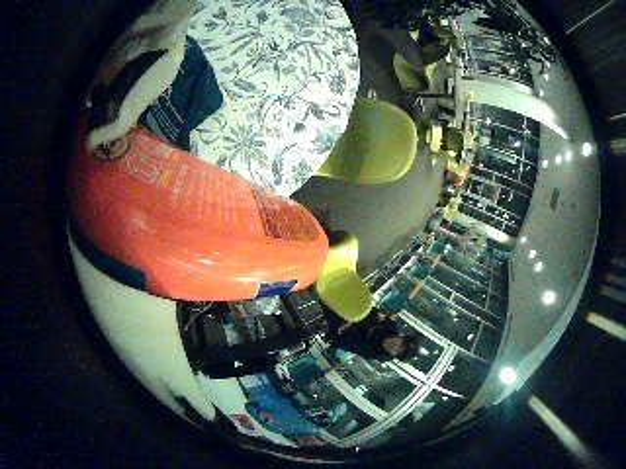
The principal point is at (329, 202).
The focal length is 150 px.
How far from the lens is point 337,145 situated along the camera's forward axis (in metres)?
0.814

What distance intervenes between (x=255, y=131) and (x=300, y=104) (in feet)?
0.468

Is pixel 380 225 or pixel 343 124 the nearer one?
pixel 343 124

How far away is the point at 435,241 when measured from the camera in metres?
3.831

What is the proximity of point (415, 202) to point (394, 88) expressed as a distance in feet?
7.935

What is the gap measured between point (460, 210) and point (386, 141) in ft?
18.720

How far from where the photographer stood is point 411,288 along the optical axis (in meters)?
2.787

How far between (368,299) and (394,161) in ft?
3.989

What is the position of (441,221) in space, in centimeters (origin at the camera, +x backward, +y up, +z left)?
(-455.4, -94.3, -393.5)

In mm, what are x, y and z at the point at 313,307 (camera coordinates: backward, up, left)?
(-1861, -1671, 275)

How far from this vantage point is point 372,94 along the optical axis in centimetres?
146.9

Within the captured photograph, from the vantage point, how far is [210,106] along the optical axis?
0.210 meters

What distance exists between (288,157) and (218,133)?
0.626 feet

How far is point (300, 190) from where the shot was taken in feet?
4.421

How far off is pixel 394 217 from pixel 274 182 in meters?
2.668

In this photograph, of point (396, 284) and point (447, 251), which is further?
point (447, 251)

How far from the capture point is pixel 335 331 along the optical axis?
0.974 m

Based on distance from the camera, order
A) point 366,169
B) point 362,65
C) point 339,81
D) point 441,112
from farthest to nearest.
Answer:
point 441,112, point 362,65, point 366,169, point 339,81

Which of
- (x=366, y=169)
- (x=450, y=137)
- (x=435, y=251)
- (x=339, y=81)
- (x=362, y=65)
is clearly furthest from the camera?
(x=435, y=251)

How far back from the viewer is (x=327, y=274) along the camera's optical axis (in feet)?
4.152

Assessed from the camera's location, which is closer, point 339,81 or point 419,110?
point 339,81

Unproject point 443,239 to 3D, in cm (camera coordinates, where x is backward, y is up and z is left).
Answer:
(-416.8, -148.4, -376.2)

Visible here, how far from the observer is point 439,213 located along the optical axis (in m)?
4.435
